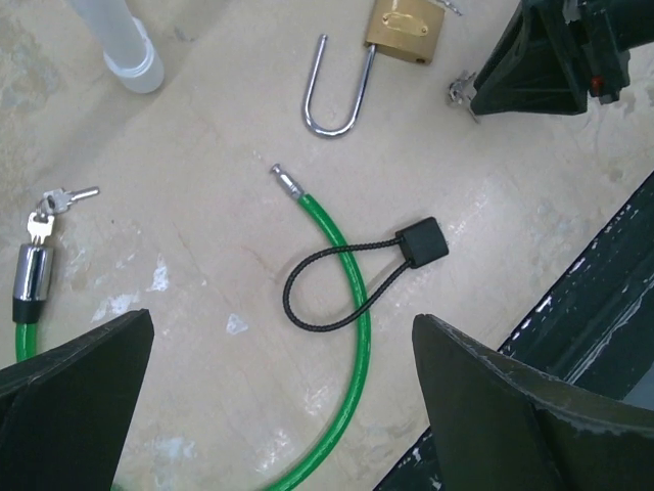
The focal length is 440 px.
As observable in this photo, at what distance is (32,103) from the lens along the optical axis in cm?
32.4

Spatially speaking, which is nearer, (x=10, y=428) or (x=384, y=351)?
(x=10, y=428)

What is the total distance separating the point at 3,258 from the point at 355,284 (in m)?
0.273

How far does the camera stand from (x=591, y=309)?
391 millimetres

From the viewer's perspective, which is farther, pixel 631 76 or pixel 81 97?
pixel 631 76

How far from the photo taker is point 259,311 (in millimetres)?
351

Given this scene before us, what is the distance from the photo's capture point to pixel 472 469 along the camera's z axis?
98 millimetres

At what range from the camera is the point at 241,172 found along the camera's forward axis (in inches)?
13.73

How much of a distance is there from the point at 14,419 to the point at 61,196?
0.988 ft

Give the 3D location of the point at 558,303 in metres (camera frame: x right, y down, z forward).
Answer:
(0.200, 0.050, 0.388)

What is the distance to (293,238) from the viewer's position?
35.5cm

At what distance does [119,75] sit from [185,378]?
22.9 cm

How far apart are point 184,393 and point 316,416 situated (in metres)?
0.108

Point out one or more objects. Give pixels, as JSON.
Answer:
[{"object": "green cable lock", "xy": [362, 339]}]

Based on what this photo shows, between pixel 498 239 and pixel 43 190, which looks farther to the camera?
pixel 498 239

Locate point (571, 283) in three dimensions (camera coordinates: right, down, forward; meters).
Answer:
(0.212, 0.033, 0.389)

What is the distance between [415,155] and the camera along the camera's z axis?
1.217 ft

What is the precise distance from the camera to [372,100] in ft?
1.198
